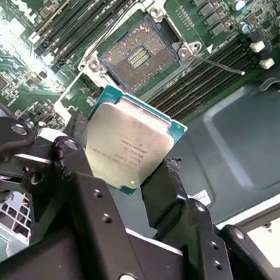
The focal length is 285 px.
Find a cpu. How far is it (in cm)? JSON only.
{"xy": [131, 147], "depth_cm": 14.3}
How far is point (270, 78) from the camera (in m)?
0.264
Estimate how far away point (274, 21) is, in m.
0.251
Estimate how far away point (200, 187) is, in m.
0.239
